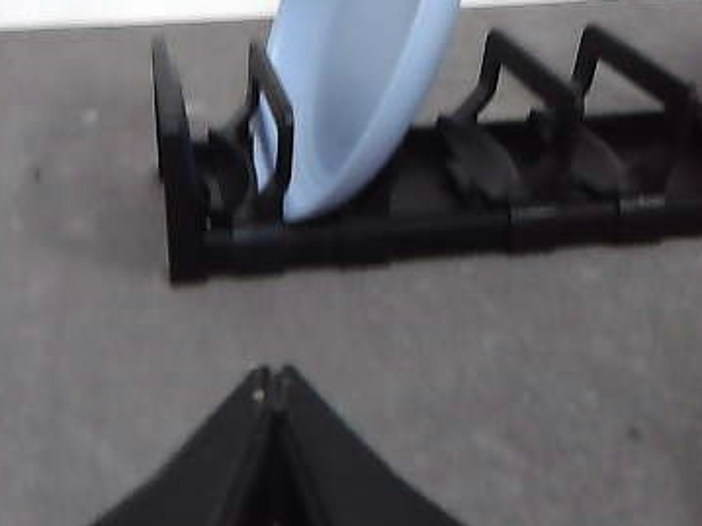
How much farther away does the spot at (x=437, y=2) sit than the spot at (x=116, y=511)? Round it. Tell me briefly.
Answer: 24 cm behind.
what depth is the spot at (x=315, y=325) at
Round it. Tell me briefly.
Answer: 37 cm or so.
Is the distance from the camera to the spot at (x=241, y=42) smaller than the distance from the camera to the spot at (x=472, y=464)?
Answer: no
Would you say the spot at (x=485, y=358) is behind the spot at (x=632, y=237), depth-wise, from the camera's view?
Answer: no
